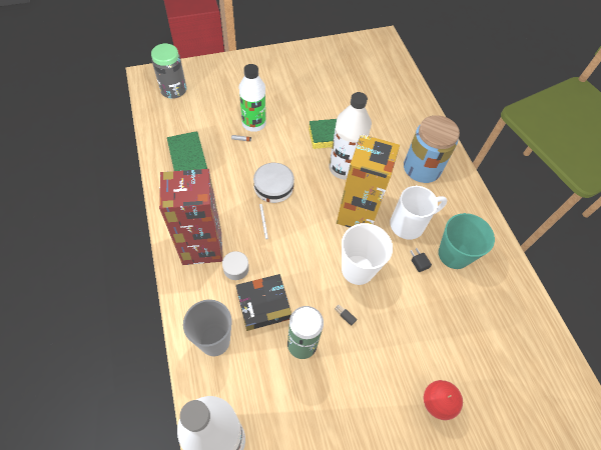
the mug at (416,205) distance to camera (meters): 0.96
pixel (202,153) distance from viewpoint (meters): 1.00
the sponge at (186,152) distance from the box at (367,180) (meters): 0.42
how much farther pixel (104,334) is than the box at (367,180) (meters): 0.89
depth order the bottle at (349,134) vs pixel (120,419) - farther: pixel (120,419)
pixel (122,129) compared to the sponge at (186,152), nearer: sponge at (186,152)
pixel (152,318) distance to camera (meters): 1.73
